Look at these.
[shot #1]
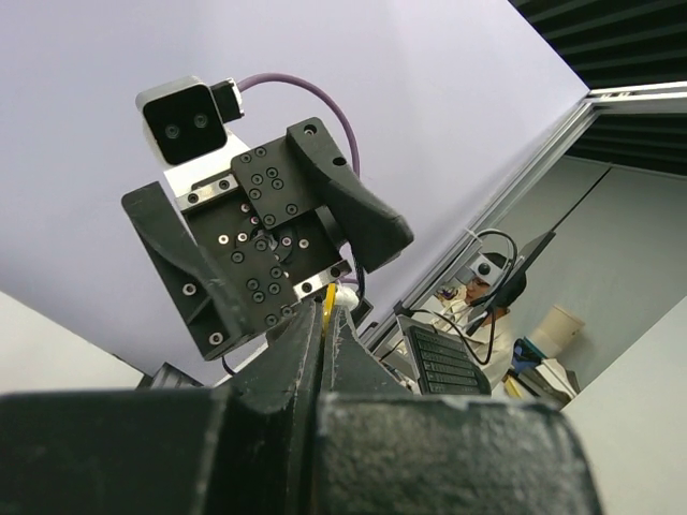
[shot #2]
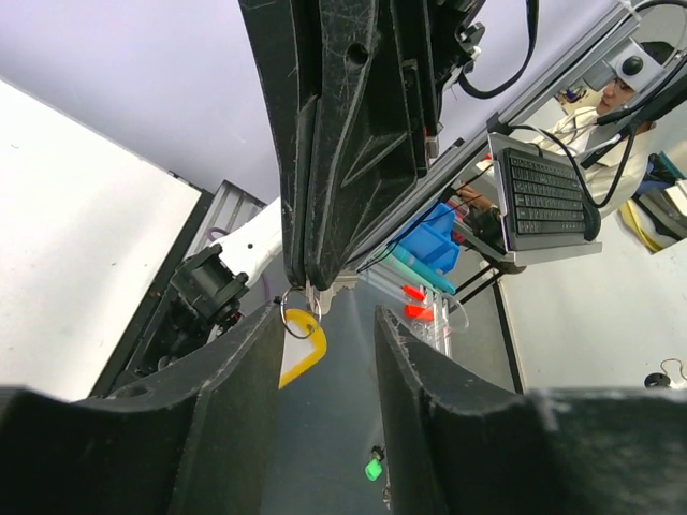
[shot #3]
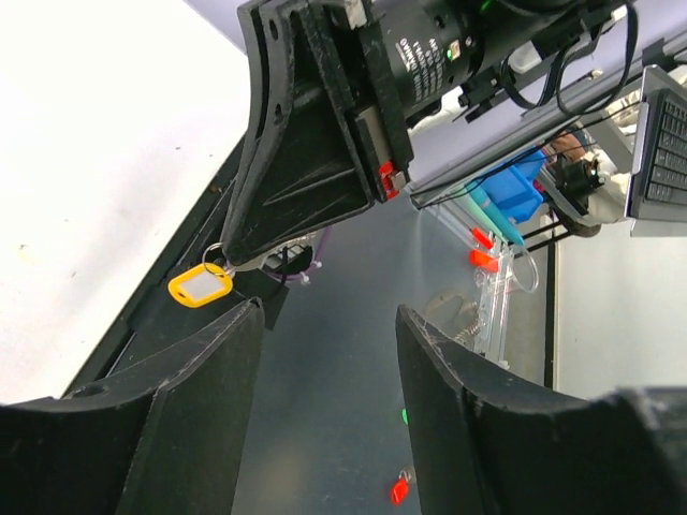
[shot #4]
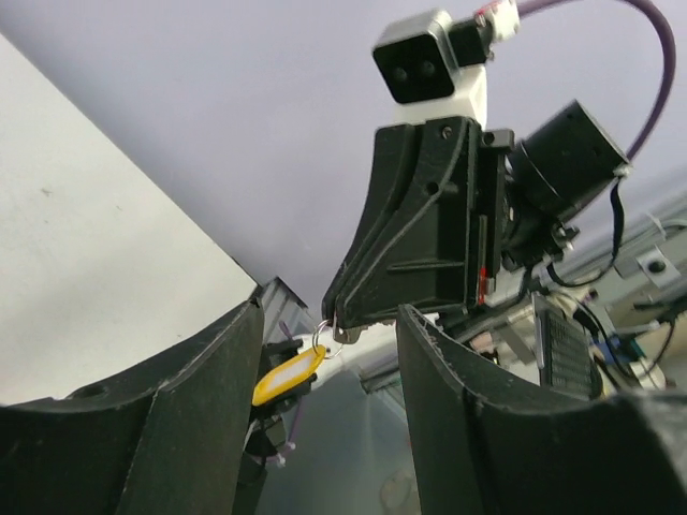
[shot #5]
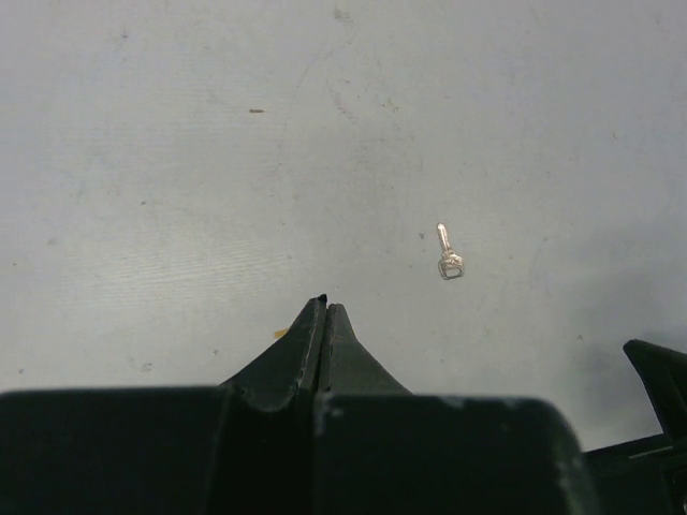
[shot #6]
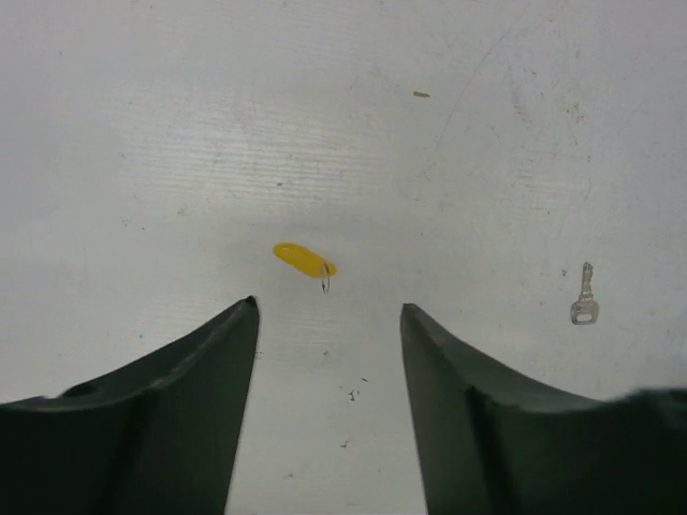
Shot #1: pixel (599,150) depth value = 366.9cm
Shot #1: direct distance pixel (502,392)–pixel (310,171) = 271.3cm
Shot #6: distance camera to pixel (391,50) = 30.3cm
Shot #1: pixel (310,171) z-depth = 24.9cm
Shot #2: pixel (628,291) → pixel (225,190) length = 222.0cm
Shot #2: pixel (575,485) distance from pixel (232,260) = 49.5cm
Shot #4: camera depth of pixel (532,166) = 27.0cm
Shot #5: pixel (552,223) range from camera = 41.9cm
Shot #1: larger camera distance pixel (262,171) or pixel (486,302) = pixel (486,302)
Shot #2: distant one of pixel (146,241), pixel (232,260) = pixel (146,241)
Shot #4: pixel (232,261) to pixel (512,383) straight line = 74.2cm
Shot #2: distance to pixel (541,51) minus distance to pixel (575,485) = 53.9cm
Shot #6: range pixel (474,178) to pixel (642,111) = 14.9cm
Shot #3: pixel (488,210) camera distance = 93.8cm
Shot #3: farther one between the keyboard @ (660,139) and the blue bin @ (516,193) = the blue bin
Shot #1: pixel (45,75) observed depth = 66.3cm
